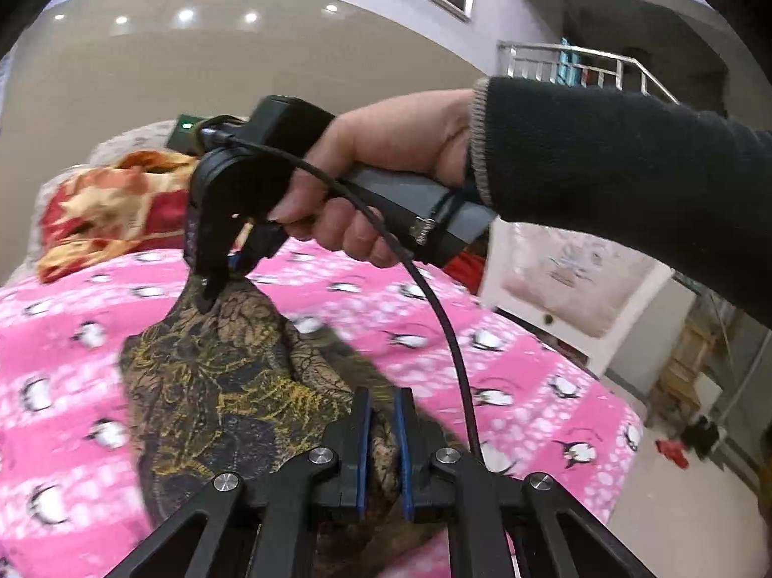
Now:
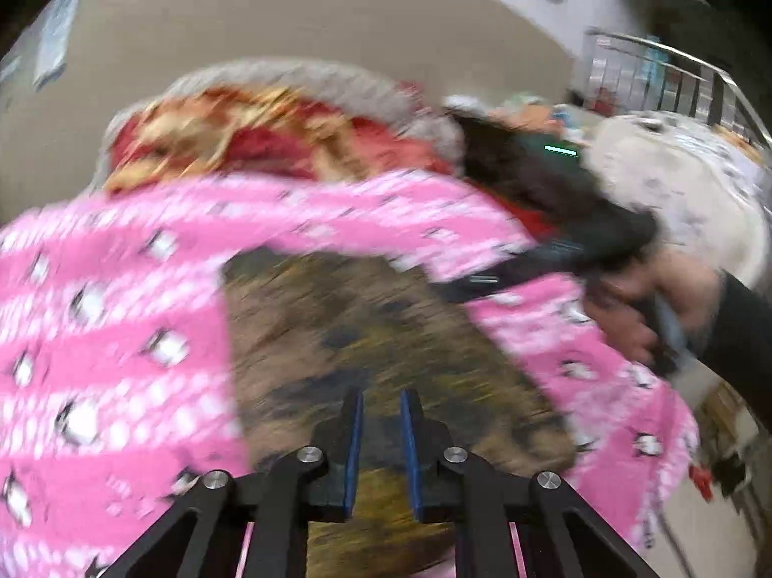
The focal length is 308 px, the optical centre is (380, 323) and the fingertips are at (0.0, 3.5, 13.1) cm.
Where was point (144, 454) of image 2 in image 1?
[105, 529]
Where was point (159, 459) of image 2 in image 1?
[118, 533]
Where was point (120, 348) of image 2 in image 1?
[71, 435]
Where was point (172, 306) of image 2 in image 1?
[108, 392]
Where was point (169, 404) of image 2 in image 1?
[118, 484]
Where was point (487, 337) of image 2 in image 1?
[395, 382]
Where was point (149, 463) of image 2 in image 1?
[110, 537]
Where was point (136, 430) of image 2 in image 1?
[95, 509]
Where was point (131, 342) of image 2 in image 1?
[79, 429]
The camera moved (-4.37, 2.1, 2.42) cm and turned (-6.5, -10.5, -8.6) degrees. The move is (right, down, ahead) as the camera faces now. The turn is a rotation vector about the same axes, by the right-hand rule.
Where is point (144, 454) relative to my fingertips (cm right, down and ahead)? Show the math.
Match in image 1: (105, 529)
Lens distortion: too large to triangulate
Estimated depth ~ 15.3 cm
Right of the camera ~ -16.6 cm
Down from the camera ~ 9.2 cm
Offset = (right, down, depth) - fingertips = (-16.6, 9.2, 15.3) - (0.0, 3.5, 13.1) = (-16.6, 5.7, 2.2) cm
Between the fingers? no
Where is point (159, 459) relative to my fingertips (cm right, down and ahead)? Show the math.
Match in image 1: (118, 533)
Lens distortion: too large to triangulate
Estimated depth ~ 15.4 cm
Right of the camera ~ -15.1 cm
Down from the camera ~ 9.4 cm
Offset = (right, down, depth) - fingertips = (-15.1, 9.4, 15.4) - (0.0, 3.5, 13.1) = (-15.1, 5.9, 2.3) cm
Between the fingers? no
